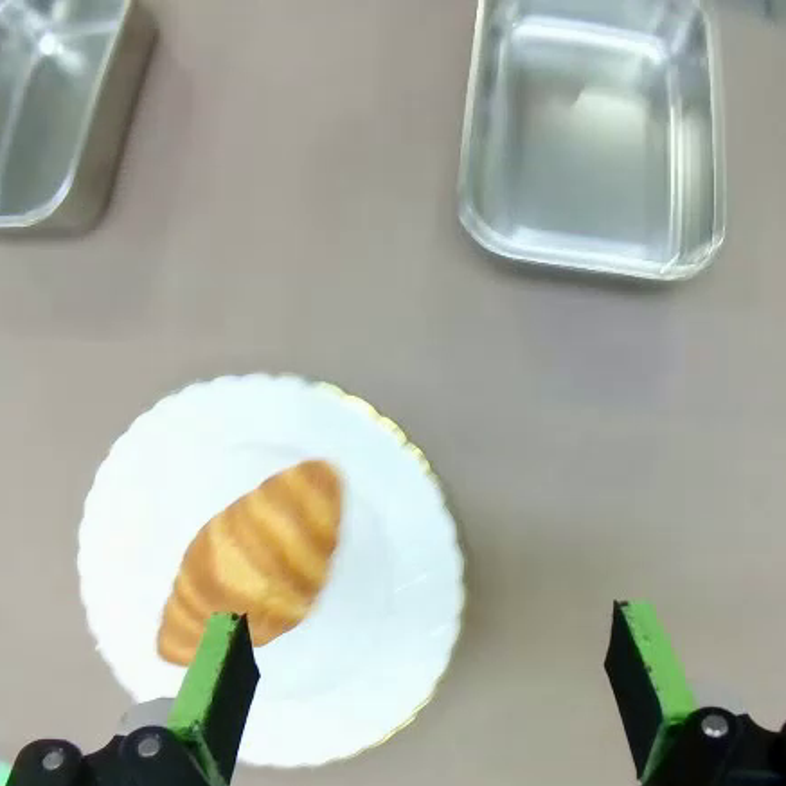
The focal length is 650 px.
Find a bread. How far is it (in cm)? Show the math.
Position in the image: (259, 556)
Opposite edges: (216, 515), (291, 628)
Span in pixels = sqrt((291 - 216)^2 + (628 - 515)^2) = 136 px
Real span ≈ 6.9 cm
Depth = focal length * real span / span in pixels = 650 * 6.9 / 136 = 33.0 cm
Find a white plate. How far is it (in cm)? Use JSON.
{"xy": [358, 666], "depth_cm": 33.8}
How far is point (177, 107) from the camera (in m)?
0.360
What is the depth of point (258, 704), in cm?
34.6
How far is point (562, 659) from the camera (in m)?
0.335
